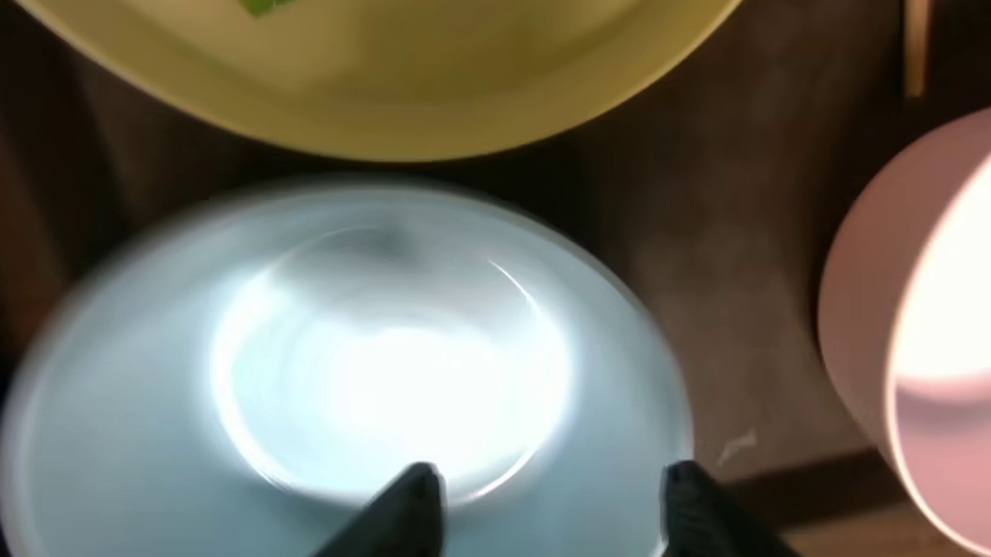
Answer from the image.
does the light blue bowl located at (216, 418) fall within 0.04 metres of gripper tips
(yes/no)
no

